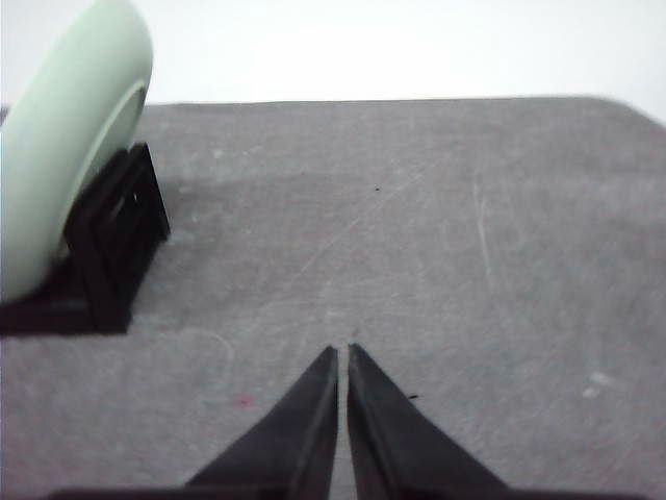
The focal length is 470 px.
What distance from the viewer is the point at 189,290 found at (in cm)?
32.7

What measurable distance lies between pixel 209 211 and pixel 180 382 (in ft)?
0.629

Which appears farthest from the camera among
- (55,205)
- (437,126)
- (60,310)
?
(437,126)

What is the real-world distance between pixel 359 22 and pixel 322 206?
32.5 cm

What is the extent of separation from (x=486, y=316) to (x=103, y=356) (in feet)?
0.760

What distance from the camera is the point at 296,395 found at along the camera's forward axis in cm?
9.5

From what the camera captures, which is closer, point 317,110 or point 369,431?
point 369,431

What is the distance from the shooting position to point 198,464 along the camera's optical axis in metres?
0.220

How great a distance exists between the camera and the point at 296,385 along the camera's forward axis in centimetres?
10.0

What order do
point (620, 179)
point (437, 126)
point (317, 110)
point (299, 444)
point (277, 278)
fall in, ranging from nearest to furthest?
point (299, 444) < point (277, 278) < point (620, 179) < point (437, 126) < point (317, 110)

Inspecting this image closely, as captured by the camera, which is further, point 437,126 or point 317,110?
point 317,110

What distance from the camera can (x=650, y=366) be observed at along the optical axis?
0.259 m

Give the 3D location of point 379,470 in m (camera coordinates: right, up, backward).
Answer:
(0.006, -0.035, -0.074)

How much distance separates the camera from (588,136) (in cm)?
53.7

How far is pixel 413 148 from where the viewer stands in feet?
1.717

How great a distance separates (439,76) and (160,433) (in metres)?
0.576

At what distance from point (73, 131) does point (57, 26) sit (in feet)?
1.762

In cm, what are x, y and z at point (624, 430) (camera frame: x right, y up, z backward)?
(13.6, -8.7, -22.7)

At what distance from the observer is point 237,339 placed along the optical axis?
0.286m

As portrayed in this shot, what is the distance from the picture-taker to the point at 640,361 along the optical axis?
262 millimetres

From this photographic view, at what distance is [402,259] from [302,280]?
0.076 metres

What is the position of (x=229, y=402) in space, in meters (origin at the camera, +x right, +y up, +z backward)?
(-0.059, -0.081, -0.248)

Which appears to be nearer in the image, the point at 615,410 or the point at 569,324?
the point at 615,410
